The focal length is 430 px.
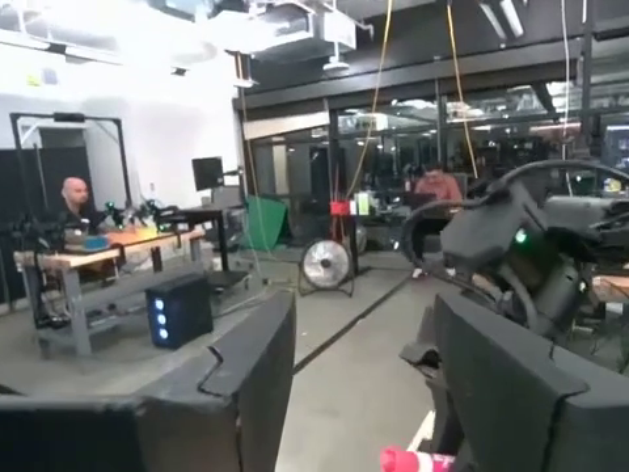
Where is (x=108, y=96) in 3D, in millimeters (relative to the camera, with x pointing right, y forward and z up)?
(-2200, 4601, 1491)

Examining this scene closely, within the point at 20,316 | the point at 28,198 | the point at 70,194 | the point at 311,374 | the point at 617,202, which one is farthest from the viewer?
the point at 20,316

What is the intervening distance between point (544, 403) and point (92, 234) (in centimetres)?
375.1

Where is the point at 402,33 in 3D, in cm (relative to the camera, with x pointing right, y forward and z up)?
(94.6, 448.9, 215.8)

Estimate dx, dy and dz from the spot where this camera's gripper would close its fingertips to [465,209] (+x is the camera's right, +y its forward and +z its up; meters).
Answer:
(0.111, 0.238, 0.042)

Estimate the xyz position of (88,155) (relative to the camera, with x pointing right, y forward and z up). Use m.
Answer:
(-2.387, 4.560, 0.852)

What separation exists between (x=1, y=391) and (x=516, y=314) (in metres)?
3.603

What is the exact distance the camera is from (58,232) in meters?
3.269

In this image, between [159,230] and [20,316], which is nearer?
[159,230]

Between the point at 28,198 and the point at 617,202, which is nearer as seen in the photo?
the point at 617,202

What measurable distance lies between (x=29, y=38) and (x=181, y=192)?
6.682 ft

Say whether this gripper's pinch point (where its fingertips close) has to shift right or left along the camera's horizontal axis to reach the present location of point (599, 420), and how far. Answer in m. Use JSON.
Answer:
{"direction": "right", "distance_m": 0.021}

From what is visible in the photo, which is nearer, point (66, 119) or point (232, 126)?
point (66, 119)

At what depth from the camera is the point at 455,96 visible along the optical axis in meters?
4.358

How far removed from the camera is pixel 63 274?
9.974 feet

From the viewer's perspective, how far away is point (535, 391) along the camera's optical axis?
0.063 m

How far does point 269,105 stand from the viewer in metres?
5.491

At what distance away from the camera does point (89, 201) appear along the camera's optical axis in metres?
3.688

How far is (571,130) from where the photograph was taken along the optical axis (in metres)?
3.874

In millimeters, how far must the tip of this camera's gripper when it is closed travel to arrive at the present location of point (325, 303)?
4015

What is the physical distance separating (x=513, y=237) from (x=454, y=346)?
0.242 metres

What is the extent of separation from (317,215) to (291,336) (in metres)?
5.289

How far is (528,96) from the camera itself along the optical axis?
13.231 feet

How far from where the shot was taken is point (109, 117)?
4591 millimetres

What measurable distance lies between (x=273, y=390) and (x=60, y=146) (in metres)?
5.104

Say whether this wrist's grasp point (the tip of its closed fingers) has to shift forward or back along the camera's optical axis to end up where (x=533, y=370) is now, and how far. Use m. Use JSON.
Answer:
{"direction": "back", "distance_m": 0.045}

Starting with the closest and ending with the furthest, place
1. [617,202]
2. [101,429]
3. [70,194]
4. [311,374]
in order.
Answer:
[101,429], [617,202], [311,374], [70,194]
